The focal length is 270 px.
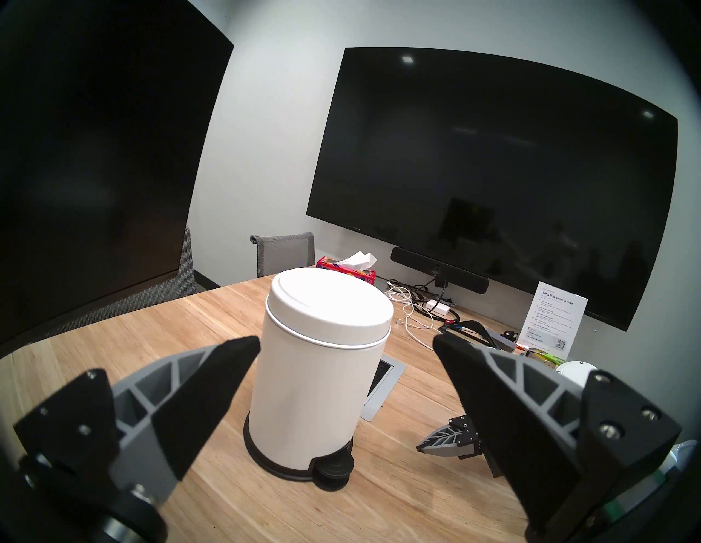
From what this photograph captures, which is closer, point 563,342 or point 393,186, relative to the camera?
point 563,342

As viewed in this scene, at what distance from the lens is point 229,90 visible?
75.23 inches

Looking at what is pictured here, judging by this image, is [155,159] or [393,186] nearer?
[155,159]

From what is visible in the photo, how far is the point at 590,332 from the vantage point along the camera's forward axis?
103.1 centimetres

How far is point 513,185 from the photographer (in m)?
1.034

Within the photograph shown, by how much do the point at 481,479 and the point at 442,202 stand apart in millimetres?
1045

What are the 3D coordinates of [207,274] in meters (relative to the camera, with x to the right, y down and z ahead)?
(-1.246, 0.045, 2.283)

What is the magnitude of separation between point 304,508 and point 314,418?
0.136 metres

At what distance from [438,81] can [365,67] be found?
402mm

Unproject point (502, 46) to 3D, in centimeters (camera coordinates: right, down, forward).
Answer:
(72.6, -105.6, 103.3)

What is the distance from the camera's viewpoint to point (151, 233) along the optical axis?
0.320 meters

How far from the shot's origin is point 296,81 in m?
1.603

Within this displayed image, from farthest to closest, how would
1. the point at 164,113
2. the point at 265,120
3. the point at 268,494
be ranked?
the point at 265,120, the point at 268,494, the point at 164,113

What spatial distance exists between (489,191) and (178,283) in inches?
48.86

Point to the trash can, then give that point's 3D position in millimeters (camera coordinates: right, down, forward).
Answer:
(322,379), at (-29, 126, 299)

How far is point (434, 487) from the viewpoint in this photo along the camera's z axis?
37.9 cm

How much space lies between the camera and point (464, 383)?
83mm

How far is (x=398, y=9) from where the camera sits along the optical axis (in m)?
1.230
